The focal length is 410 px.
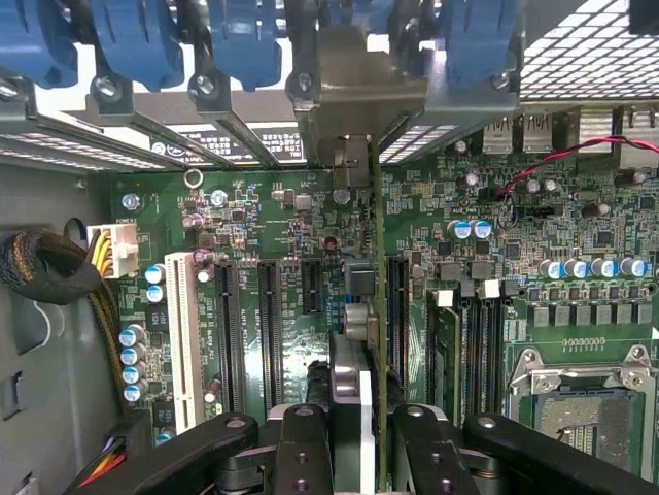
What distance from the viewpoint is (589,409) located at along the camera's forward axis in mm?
204

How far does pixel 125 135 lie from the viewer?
4.43 inches

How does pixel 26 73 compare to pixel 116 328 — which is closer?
pixel 26 73

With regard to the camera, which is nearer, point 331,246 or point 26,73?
point 26,73

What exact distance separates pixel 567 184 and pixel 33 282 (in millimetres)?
226

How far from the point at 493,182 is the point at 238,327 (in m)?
0.141

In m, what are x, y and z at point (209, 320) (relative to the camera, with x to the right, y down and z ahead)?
(-0.058, 0.033, 0.197)

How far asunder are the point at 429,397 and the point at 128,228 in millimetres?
165

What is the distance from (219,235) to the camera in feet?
0.634

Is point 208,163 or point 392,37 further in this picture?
point 208,163

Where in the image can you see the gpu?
[377, 309]

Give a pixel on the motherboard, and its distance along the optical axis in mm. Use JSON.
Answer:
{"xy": [494, 309], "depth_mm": 195}

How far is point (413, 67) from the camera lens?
82 mm

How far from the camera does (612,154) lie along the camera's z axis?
16.9cm

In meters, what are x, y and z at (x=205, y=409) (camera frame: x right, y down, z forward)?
(-0.061, 0.078, 0.199)

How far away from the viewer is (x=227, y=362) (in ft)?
0.649

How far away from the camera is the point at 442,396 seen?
0.189 meters

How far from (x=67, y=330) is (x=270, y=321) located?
3.41 inches

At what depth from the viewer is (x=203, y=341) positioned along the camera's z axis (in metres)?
0.197
